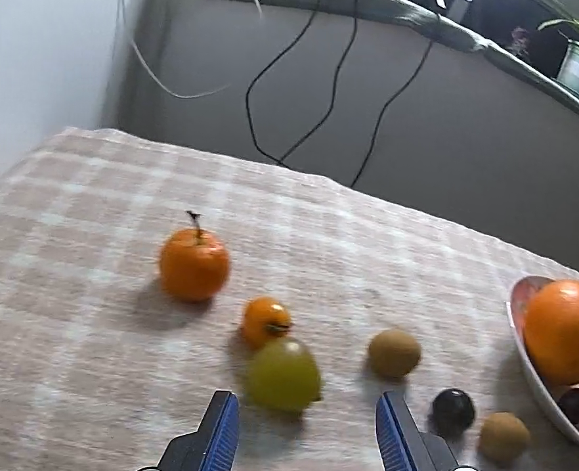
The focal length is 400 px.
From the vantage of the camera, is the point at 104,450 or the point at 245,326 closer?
the point at 104,450

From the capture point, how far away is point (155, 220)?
24.5 cm

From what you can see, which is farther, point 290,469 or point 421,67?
point 421,67

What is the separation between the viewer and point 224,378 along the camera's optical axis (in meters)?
0.169

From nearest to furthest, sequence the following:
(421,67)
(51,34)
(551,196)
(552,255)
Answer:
(51,34) < (421,67) < (551,196) < (552,255)

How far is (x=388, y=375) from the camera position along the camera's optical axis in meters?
0.195

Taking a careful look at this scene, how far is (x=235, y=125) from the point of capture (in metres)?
0.575

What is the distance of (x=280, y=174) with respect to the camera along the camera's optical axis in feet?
1.109

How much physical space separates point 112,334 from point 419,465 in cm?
14.6

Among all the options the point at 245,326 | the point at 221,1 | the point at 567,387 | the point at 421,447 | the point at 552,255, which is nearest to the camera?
the point at 421,447

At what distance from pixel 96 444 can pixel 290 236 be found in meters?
0.181

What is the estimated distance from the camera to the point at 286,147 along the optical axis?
1.958 feet

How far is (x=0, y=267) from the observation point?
0.584 ft

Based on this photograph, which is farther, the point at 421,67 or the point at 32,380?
the point at 421,67

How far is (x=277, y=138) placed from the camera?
1.927 ft

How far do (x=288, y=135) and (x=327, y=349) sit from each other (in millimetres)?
436

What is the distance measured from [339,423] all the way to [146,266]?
0.130 m

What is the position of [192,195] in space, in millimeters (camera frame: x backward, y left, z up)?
(-278, 68, 29)

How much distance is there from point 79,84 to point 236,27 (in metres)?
0.235

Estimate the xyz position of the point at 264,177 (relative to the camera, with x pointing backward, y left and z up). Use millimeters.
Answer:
(-327, 20, 48)

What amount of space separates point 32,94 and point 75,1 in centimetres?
9.8

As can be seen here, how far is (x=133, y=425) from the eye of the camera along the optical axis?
0.137m

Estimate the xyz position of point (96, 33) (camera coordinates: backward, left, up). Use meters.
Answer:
(-0.358, 0.204, 0.223)
